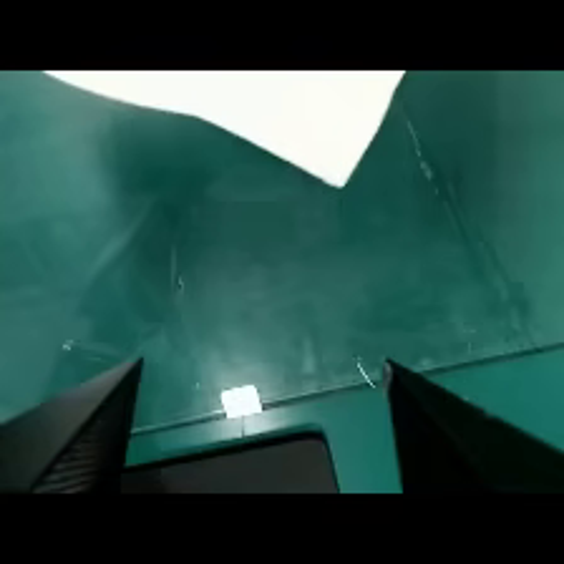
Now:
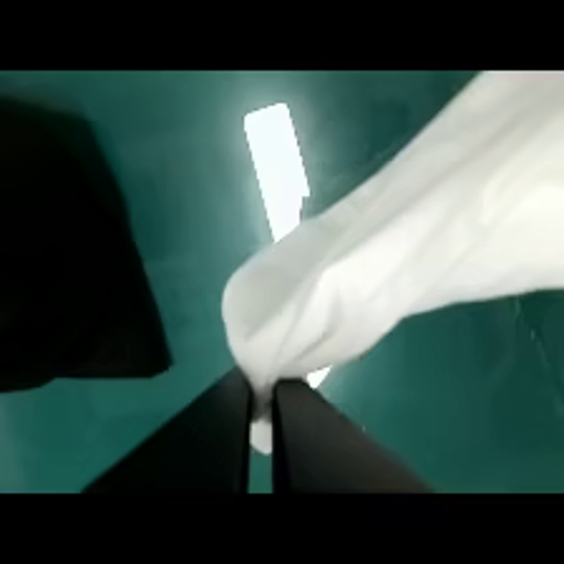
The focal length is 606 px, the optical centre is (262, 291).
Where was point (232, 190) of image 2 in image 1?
out of view
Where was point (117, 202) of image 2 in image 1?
out of view
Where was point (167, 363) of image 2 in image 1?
out of view
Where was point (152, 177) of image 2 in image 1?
out of view
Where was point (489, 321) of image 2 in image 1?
out of view
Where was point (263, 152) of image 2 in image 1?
out of view
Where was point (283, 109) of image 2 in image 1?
out of view
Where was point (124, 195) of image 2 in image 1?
out of view
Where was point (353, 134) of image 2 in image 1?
out of view
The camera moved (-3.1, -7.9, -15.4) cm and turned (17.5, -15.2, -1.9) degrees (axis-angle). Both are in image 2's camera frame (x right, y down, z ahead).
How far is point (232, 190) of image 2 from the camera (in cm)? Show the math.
Match in image 1: out of view, so can't triangulate
Depth ≈ 37.5 cm
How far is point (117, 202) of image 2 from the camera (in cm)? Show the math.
Match in image 1: out of view, so can't triangulate
Depth ≈ 39.0 cm
